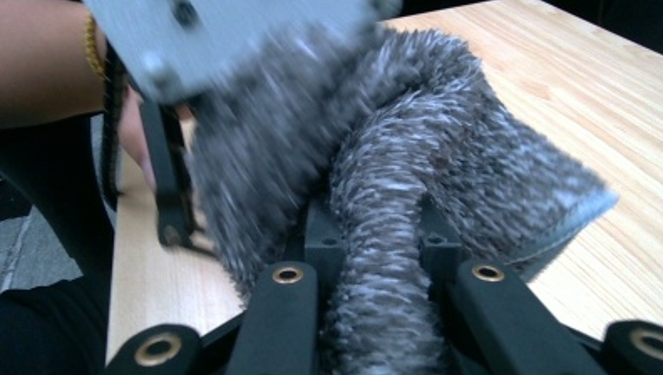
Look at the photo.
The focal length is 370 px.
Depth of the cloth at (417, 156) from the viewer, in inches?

~3.4 inches.

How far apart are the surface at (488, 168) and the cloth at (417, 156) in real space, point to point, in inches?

~1.0 inches.

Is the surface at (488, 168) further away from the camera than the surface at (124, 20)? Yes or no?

Yes.

